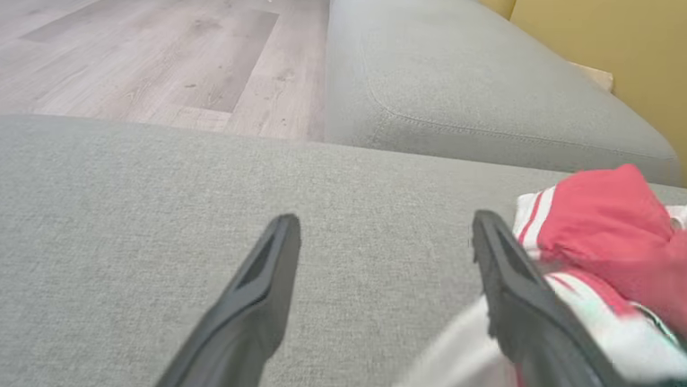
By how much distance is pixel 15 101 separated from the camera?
1.102m

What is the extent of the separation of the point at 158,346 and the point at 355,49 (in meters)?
0.732

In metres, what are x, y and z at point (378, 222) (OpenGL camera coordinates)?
(0.025, -0.020, -0.306)

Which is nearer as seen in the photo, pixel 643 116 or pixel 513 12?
pixel 643 116

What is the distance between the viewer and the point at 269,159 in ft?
1.222

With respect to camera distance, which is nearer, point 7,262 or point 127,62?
point 7,262

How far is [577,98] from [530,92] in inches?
3.98

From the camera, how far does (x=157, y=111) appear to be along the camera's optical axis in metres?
1.178

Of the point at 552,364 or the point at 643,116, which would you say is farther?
the point at 643,116

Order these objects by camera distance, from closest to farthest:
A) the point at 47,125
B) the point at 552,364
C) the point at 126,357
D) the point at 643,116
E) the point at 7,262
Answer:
the point at 552,364 → the point at 126,357 → the point at 7,262 → the point at 47,125 → the point at 643,116

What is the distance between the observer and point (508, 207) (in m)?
0.351

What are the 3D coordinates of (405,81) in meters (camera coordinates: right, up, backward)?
(0.096, 0.172, -0.665)

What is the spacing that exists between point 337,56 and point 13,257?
2.710ft

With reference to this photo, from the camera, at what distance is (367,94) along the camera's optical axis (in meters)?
0.667

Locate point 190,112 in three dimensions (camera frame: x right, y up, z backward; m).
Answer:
(-0.403, 0.215, -1.200)

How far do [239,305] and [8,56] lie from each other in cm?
160.8

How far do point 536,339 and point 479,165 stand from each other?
0.372 metres

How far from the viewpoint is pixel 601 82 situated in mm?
939

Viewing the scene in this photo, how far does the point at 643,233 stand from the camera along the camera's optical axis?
21.6cm

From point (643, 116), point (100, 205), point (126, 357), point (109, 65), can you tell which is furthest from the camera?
point (109, 65)

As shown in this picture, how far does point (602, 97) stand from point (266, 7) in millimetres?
1935

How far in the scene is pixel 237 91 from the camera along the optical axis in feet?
4.497

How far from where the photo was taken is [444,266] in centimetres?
27.6
